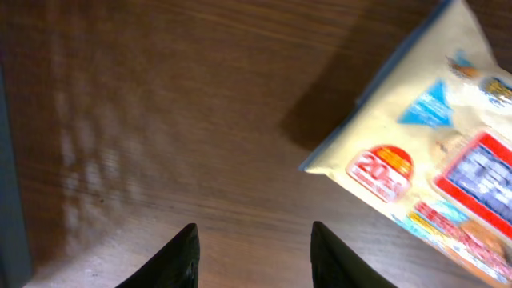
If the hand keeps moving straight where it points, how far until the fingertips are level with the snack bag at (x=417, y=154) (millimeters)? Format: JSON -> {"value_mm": 74}
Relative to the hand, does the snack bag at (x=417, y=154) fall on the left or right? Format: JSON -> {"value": "right"}
